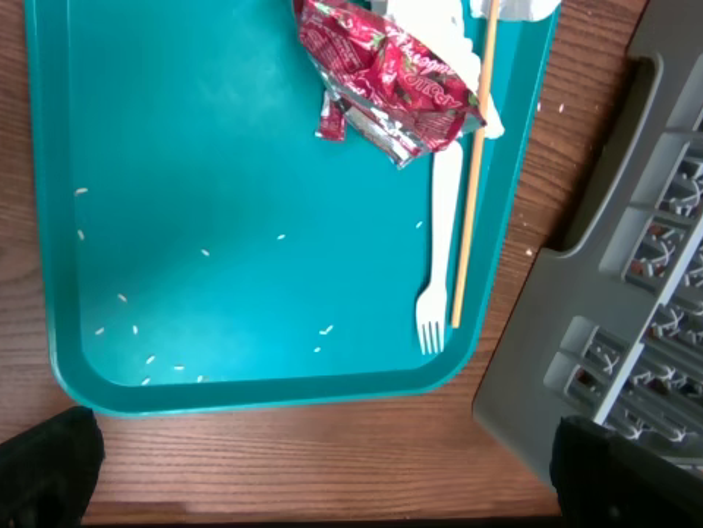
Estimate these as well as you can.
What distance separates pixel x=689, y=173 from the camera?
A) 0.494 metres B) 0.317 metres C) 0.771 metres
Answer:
B) 0.317 metres
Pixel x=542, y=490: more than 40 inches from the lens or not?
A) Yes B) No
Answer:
B) No
